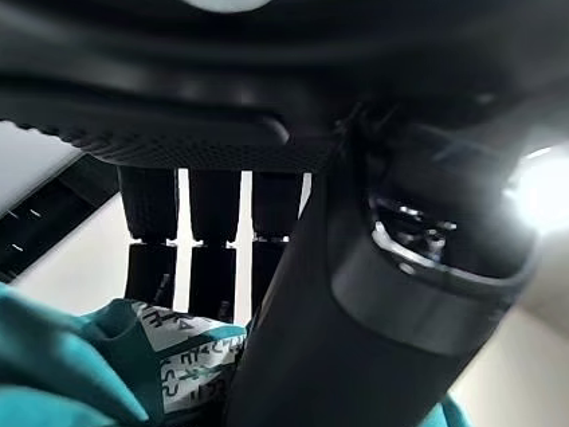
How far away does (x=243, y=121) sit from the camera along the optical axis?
2.61 inches

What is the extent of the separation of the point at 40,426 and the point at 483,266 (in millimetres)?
102

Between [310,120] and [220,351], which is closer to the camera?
[310,120]

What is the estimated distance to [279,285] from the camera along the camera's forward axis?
7.3 cm

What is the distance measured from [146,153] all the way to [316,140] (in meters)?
0.036

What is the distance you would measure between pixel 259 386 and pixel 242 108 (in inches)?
2.02

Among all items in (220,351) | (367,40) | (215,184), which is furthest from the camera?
(215,184)

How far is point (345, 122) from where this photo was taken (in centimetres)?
6.7

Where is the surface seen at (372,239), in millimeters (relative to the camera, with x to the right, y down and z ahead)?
(12, 4, 57)

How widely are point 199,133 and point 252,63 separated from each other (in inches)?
0.74

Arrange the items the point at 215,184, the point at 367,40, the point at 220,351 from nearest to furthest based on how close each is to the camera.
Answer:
the point at 367,40 < the point at 220,351 < the point at 215,184

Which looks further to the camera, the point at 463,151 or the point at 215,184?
the point at 215,184

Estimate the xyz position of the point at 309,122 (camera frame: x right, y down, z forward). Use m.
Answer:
(0.004, -0.015, 0.068)

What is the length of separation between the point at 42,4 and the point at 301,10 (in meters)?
0.031

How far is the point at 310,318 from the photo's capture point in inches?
2.59

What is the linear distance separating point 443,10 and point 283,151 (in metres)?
0.043

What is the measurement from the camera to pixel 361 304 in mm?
60

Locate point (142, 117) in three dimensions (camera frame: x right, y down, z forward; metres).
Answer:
(-0.023, -0.015, 0.065)

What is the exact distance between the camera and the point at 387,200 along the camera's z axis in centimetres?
6.2

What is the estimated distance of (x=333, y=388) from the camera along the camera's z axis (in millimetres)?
68

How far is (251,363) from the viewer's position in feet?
0.258

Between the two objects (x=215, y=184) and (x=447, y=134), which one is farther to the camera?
(x=215, y=184)

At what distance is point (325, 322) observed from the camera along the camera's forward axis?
64 millimetres
